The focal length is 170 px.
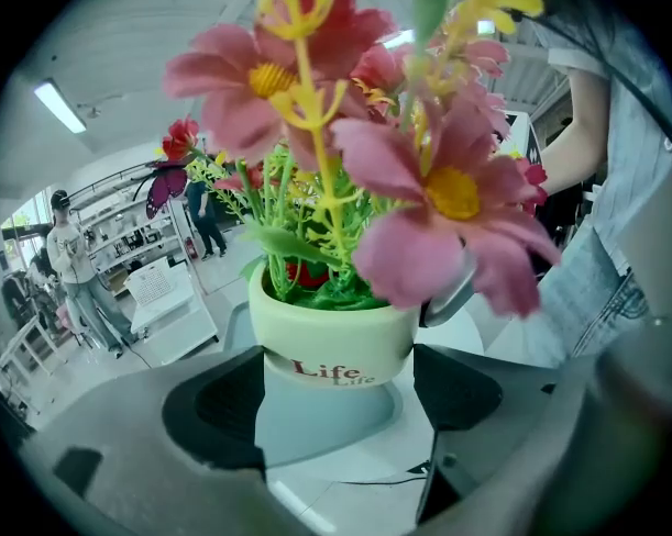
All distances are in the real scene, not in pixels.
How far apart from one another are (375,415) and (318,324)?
189mm

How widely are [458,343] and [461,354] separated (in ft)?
0.732

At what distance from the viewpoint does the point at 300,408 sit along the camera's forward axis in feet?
0.605

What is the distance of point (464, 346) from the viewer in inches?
8.55

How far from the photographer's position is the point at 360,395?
7.55 inches

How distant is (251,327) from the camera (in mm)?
327

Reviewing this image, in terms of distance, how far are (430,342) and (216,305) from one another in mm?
1914

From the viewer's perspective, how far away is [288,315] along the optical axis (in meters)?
0.076

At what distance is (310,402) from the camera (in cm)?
19.1

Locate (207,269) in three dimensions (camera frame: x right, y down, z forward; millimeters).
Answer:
(-2082, 30, 2326)

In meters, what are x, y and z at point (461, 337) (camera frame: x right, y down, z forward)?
(0.218, 0.123, 0.235)

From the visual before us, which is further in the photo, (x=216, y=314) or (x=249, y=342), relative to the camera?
(x=216, y=314)

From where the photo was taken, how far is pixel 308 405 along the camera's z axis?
187 mm

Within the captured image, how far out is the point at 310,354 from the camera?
0.079 meters

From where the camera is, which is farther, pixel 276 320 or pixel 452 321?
pixel 452 321

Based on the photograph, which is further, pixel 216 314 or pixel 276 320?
pixel 216 314

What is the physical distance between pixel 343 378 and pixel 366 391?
161 millimetres

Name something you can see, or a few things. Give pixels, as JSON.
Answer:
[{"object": "small purple butterfly ornament", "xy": [167, 188]}]
